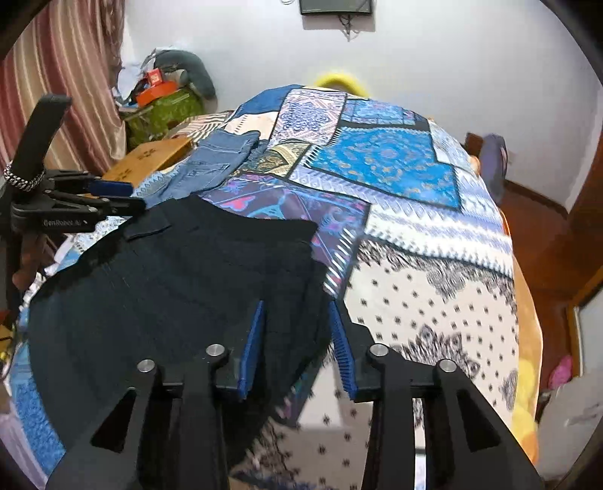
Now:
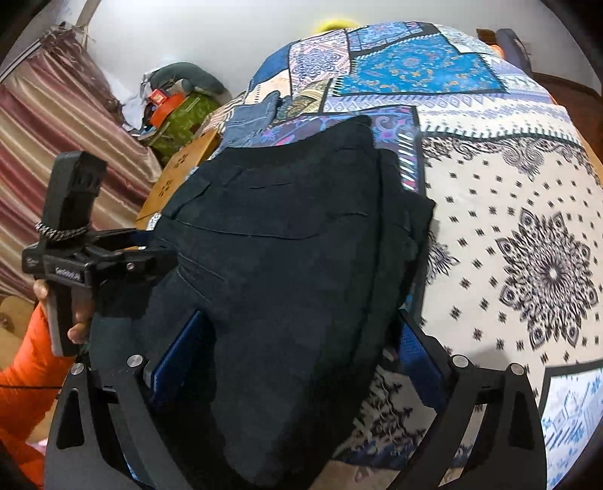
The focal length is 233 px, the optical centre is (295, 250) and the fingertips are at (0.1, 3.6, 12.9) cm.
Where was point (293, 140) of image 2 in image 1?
[252, 205]
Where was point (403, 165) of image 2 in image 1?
[336, 260]
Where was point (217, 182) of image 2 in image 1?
[176, 227]
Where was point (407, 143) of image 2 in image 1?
[348, 240]
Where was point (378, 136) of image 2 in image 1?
[326, 224]
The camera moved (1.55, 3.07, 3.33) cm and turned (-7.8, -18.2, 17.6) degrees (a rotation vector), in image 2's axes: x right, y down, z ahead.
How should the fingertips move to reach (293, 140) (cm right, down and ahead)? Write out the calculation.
In image 1: (252, 205)
Lens distortion: too large to triangulate
Depth by eye: about 23.6 cm
Right of the camera: about -0.2 cm
Down from the camera: about -12.1 cm
From the fingertips = (right, down, depth) - fingertips = (-0.2, -12.1, 23.6) - (0.1, 3.6, 12.9) = (-0.3, -15.7, 10.7) cm
If I closed now, would that point be between the fingertips? no
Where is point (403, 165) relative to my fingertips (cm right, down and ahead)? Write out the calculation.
In image 1: (336, 260)
Lens distortion: too large to triangulate
Depth by eye: about 18.0 cm
Right of the camera: about 9.5 cm
Down from the camera: about -7.5 cm
From the fingertips = (right, down, depth) - fingertips = (9.5, -7.5, 18.0) - (0.1, 3.6, 12.9) = (9.4, -11.1, 5.1) cm
If I closed now, would that point be between the fingertips? no
